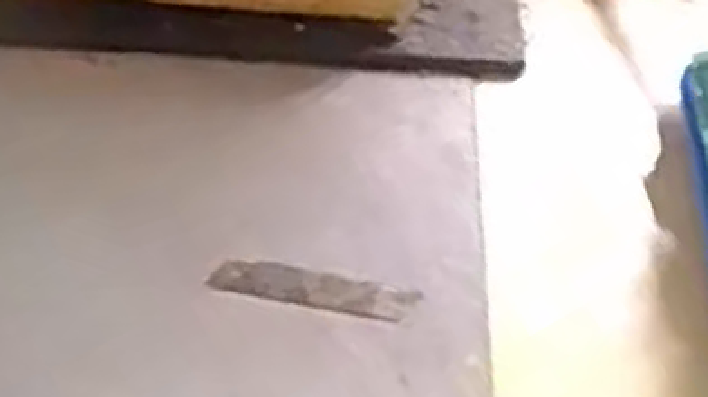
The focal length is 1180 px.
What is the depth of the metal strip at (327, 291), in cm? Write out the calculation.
Edges: (211, 272), (413, 308)
Physical size ≈ 9.6 cm
Size in the image = sqrt((413 - 211)^2 + (308 - 272)^2) = 205 px
Distance = focal length * physical size / size in the image = 1180 * 9.6 / 205 = 55.3 cm
